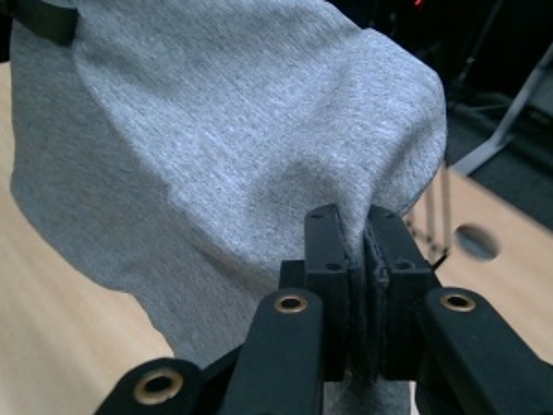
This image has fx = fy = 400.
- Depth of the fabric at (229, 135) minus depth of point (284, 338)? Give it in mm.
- 102 mm
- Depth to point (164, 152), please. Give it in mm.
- 156 mm
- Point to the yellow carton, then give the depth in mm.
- not in this picture
